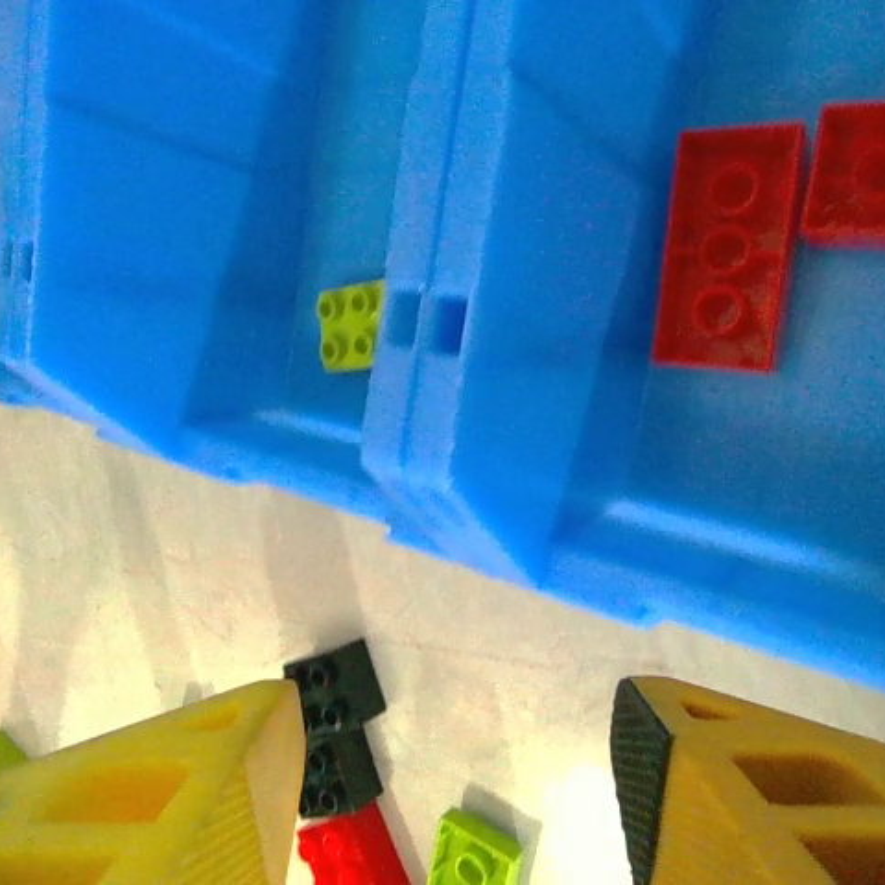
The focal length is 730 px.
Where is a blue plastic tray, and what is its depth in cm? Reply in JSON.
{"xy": [834, 511], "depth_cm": 20.4}
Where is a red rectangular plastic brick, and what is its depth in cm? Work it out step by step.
Pixel: (736, 183)
Edges: (715, 367), (744, 127)
Size in the image = √((744 − 715)² + (367 − 127)²) = 242 px
Physical size ≈ 6.5 cm
Depth = focal length × physical size ÷ size in the image = 730 × 6.5 ÷ 242 = 19.6 cm
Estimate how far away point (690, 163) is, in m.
0.20
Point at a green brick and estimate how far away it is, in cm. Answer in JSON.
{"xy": [474, 852], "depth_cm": 26.5}
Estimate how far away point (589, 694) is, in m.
0.25
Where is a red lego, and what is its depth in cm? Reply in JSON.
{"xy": [347, 849], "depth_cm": 29.0}
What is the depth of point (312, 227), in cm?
30.1
